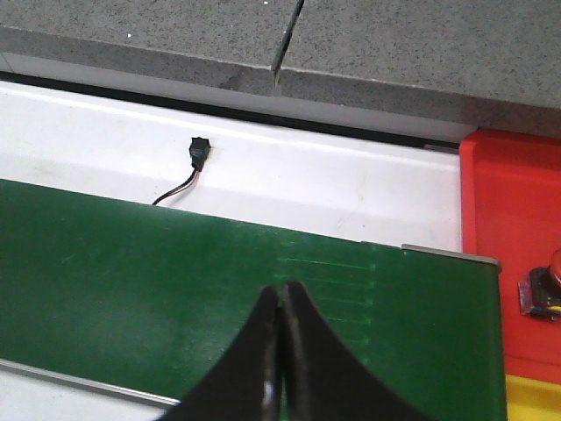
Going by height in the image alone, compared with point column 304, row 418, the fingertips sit higher.
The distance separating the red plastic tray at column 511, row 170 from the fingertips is 449 millimeters.
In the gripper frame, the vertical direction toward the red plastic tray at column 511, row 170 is down.
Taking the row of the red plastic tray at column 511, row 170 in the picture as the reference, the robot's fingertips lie below it.
